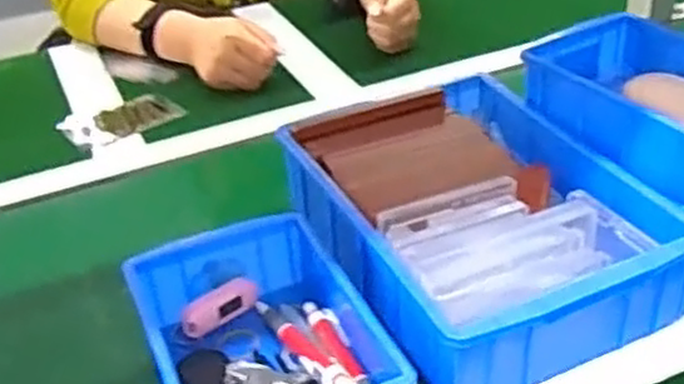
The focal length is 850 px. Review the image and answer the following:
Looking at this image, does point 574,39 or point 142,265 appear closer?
point 142,265

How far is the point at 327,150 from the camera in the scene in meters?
0.681

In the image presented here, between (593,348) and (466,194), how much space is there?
0.137 metres

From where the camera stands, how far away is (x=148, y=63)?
0.979 m

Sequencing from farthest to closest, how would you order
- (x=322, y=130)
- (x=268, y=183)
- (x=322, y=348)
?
1. (x=268, y=183)
2. (x=322, y=130)
3. (x=322, y=348)

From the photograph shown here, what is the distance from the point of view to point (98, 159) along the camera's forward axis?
814 mm

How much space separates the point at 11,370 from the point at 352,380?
9.38 inches

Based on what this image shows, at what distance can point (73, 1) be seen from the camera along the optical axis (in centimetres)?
101.5

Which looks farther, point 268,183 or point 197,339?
point 268,183

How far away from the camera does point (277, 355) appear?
56.6cm

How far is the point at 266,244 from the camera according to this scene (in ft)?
2.070

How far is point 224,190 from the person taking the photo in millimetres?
822

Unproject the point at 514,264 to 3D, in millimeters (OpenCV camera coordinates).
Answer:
(112, 47, 542)

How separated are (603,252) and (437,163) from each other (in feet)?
0.528

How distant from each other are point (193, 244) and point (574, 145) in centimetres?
29.6

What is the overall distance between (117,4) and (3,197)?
11.79 inches

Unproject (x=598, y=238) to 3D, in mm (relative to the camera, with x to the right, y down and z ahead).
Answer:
(178, 32, 579)

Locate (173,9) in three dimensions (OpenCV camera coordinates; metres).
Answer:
(-0.180, -0.196, 0.940)

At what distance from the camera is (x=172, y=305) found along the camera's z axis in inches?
23.95

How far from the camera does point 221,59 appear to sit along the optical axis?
895mm

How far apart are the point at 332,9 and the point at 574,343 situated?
62.2 centimetres

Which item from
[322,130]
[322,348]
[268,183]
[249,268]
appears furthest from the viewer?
[268,183]
